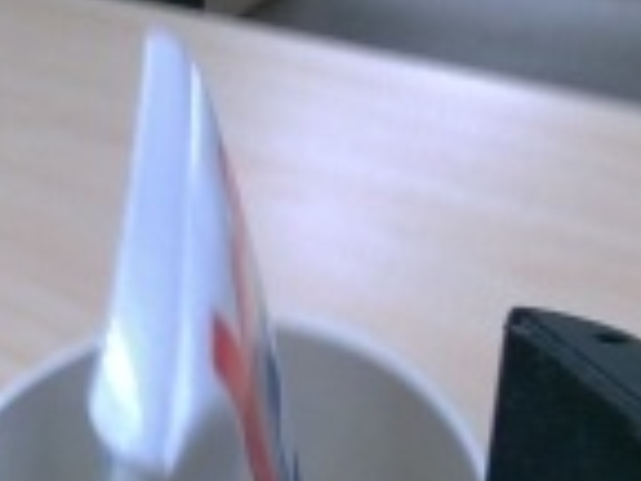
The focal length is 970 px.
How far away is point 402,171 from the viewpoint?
37.5 centimetres

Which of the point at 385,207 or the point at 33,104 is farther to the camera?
the point at 33,104

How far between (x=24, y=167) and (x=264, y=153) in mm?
99

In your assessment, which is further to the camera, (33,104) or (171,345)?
(33,104)

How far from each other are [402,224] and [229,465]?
27.8 centimetres

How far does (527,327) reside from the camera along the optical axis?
0.10 meters

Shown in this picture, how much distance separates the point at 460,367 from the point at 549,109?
15.0 cm

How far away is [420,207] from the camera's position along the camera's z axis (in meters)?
0.35

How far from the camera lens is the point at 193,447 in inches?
2.66

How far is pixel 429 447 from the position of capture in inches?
5.80

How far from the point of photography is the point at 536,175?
0.37 m

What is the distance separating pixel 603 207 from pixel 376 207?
0.07 metres

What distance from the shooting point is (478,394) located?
0.923 feet

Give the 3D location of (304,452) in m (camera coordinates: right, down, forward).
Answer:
(-0.003, 0.036, 0.168)

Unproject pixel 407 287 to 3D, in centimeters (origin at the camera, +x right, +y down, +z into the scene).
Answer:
(2.6, 1.5, 31.9)

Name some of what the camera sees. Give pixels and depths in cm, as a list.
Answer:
- flat white packet (184,425): 6.7 cm

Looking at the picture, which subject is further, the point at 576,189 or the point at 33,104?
the point at 33,104

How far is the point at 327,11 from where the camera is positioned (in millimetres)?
1951
